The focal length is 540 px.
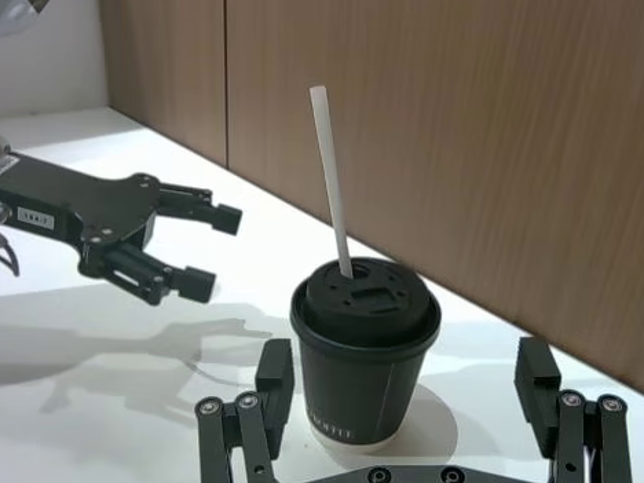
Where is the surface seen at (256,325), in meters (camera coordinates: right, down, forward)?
(-0.057, 0.075, 0.490)

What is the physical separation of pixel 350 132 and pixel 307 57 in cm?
9.8

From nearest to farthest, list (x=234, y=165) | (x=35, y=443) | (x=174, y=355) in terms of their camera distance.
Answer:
1. (x=35, y=443)
2. (x=174, y=355)
3. (x=234, y=165)

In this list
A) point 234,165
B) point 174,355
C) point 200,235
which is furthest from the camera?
point 234,165

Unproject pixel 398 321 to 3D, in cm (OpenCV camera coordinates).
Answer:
(4.2, 4.3, 29.2)

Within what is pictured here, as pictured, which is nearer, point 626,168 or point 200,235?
point 626,168

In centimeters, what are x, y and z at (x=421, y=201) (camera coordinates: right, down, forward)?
(9.4, -3.7, 50.3)

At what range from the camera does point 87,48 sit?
3.150ft

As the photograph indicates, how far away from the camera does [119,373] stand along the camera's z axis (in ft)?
1.412

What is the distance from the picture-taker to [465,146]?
0.443m

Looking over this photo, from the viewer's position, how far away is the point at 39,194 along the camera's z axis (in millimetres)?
347

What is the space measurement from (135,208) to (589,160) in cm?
31.0

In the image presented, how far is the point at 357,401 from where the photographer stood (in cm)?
31.3

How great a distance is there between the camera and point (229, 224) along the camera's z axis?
423mm

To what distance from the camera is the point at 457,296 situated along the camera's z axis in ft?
1.667

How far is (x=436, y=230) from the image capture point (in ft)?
1.636

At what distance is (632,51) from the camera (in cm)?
32.2

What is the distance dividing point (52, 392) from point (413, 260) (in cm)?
32.7

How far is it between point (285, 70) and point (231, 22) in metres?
0.117

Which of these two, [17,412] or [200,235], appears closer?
[17,412]

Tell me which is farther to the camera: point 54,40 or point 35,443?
point 54,40

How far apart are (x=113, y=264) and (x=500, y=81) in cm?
29.8

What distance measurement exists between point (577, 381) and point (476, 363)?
0.079m
